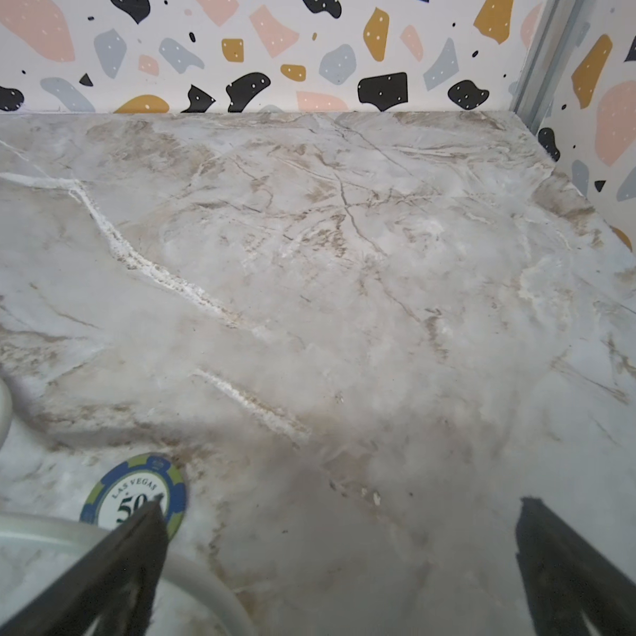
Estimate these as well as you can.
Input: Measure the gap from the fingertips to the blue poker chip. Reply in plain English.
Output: The blue poker chip lies roughly 4.1 inches from the fingertips.
